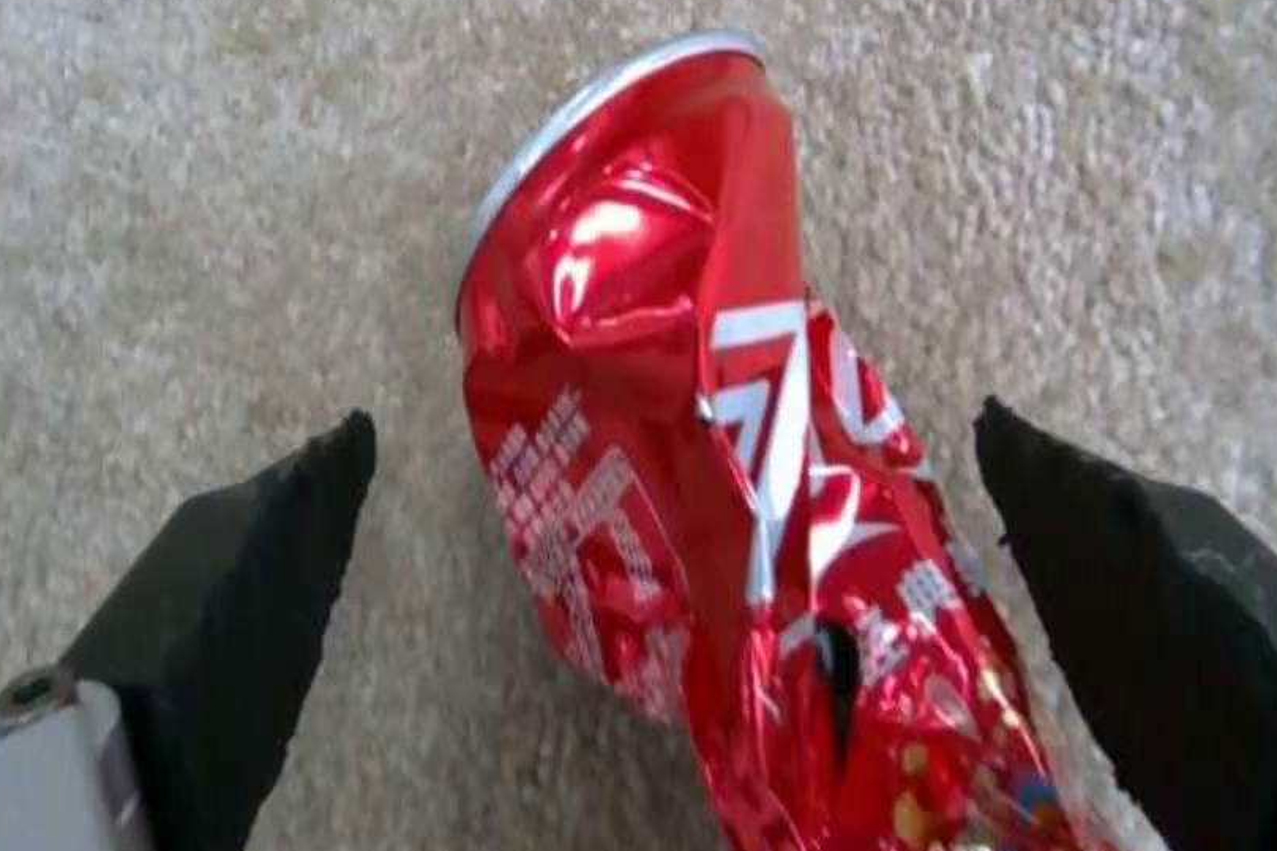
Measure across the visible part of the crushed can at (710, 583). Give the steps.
True size ~ 5.8 cm
Opposite edges: (564, 653), (932, 479)
Apparent size = sqrt((932 - 564)**2 + (653 - 479)**2) = 407 px
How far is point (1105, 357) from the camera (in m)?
0.14
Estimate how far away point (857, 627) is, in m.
0.10
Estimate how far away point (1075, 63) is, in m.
0.16
